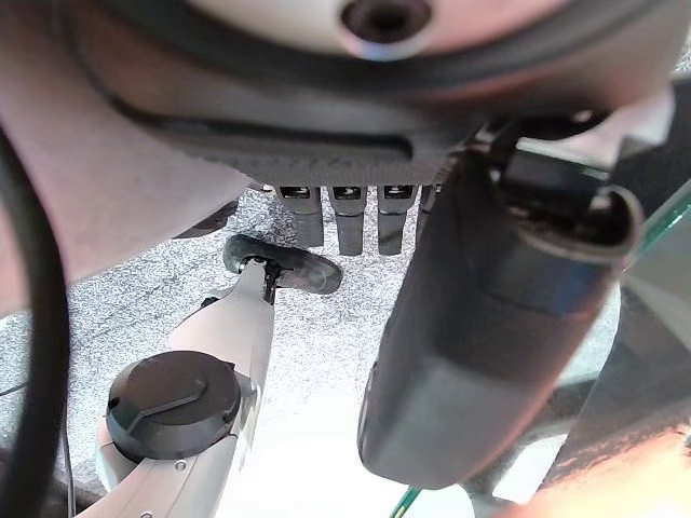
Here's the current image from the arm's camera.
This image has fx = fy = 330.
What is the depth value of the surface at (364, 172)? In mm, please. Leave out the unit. 69
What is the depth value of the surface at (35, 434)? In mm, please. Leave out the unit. 40
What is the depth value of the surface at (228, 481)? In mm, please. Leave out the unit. 225
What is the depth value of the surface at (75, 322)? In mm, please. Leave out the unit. 633
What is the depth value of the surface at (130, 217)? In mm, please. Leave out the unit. 82
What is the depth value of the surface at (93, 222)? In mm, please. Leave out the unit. 70
